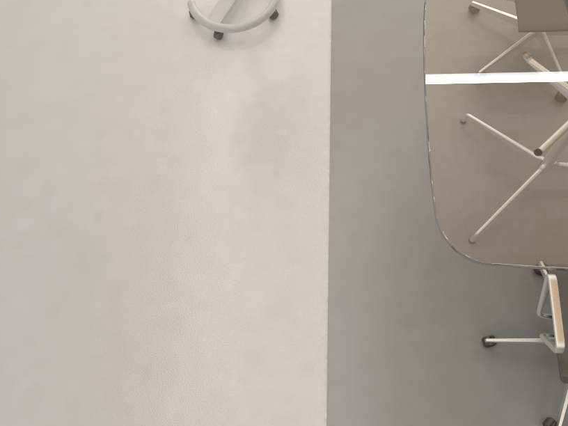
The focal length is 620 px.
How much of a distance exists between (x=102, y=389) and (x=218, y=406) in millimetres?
554

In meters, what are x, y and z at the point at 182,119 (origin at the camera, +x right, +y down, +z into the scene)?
(-0.55, -0.51, 3.35)

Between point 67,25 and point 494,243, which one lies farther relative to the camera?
point 67,25

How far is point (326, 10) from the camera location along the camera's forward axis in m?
3.55

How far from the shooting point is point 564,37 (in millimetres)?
2517

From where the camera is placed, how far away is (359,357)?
9.19 ft

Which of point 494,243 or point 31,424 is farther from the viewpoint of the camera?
point 31,424

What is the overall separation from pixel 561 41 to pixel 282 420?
1.95 m

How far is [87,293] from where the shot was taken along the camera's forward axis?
3012mm

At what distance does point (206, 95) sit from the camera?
3.40 metres

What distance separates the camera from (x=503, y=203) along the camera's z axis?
7.45 feet

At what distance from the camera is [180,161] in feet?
10.7

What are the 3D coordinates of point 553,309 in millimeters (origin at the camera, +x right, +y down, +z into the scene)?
(939, 337, 2192)

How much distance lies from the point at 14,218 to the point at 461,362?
2.34 m

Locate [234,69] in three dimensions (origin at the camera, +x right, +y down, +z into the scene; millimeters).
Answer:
(-278, -799, 3449)

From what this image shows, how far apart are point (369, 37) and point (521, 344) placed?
179 cm

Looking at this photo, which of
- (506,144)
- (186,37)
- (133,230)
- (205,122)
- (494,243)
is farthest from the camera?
(186,37)

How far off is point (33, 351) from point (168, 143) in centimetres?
126

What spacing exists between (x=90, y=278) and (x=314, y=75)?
5.25ft

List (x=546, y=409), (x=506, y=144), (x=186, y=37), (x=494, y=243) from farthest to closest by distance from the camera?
1. (x=186, y=37)
2. (x=546, y=409)
3. (x=506, y=144)
4. (x=494, y=243)

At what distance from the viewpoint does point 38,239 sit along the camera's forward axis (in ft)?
10.3

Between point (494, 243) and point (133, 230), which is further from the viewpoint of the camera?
point (133, 230)

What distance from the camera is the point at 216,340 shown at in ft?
9.45
